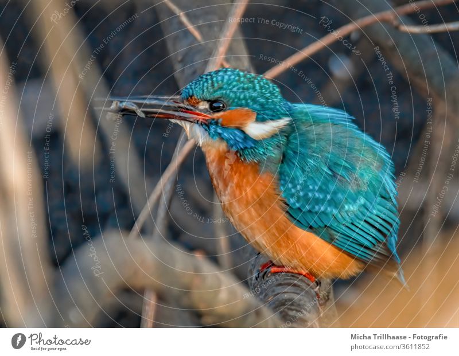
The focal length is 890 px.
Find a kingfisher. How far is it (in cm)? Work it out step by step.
Location: (290, 173)
Opposite edges: (113, 98), (403, 274)
Size in the image = sqrt((403 - 113)^2 + (274 - 98)^2) = 339 px
Physical size: about 12.8 cm
Depth = focal length * physical size / size in the image = 890 * 12.8 / 339 = 33.6 cm
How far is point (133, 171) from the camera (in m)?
0.401
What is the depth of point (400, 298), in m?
0.345
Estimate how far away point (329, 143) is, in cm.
33.9
